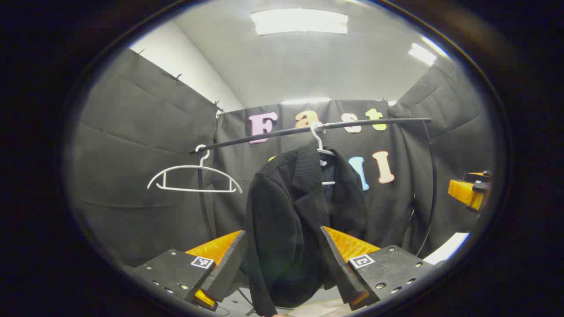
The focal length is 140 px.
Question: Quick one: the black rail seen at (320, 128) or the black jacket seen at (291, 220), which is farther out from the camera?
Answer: The black rail

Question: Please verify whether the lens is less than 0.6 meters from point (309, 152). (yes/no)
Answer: Yes

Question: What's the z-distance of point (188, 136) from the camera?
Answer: 0.977 meters

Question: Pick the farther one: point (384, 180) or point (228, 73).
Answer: Point (228, 73)

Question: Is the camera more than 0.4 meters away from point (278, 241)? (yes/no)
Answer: No

